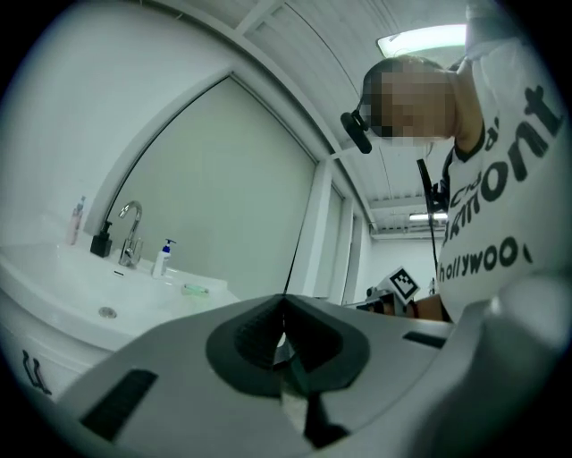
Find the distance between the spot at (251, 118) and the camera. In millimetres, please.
1034
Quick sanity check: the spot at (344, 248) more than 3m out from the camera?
no
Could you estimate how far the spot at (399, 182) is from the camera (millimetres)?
1870
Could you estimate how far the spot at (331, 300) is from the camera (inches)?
72
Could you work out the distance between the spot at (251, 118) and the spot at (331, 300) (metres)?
2.45
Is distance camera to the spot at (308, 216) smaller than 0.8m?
no
